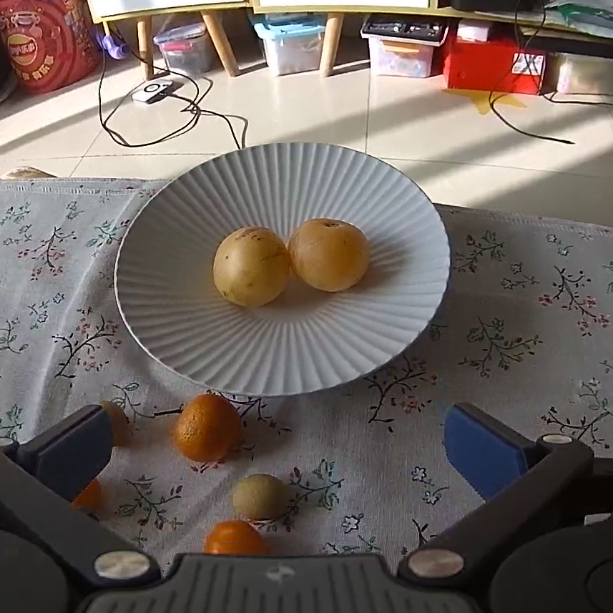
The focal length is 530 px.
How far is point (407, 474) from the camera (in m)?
0.26
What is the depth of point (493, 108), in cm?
104.4
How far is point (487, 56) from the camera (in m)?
1.02
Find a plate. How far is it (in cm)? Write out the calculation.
Position in the image: (154, 329)
Endpoints: (117, 303), (447, 235)
Apparent size = √((447 - 117)² + (303 - 235)²) = 337 px
Actual size ≈ 20.7 cm
Depth = focal length · actual size / apparent size = 530 · 20.7 / 337 = 32.6 cm
